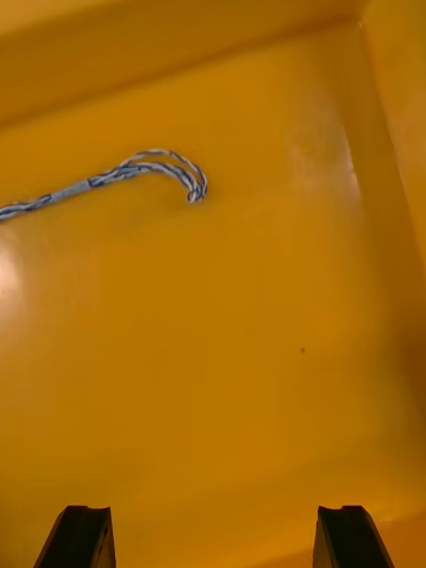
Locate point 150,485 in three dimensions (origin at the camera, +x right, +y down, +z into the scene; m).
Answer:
(-0.034, 0.110, 0.243)

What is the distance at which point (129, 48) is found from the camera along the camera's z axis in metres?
0.201

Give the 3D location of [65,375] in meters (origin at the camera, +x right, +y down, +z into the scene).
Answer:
(-0.078, 0.048, 0.239)

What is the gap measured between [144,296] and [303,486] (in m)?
0.136

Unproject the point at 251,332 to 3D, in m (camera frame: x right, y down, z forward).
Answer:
(0.020, 0.026, 0.241)

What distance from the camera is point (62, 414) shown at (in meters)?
0.241

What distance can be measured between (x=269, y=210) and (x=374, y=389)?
113 millimetres

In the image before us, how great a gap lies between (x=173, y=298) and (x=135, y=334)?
1.09 inches

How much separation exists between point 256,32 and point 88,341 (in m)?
0.175

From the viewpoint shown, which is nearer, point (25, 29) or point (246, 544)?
point (25, 29)

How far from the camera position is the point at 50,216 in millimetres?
235

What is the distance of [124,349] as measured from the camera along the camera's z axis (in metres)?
0.240

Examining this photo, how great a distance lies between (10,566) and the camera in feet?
0.798

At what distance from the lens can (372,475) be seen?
24.7 cm

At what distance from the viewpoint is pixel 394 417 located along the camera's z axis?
0.246 meters

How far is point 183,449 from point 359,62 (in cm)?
22.3

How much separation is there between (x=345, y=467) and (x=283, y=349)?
75 millimetres

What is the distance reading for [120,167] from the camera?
9.12 inches

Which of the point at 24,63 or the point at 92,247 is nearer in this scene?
the point at 24,63

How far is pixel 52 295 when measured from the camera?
0.237 metres
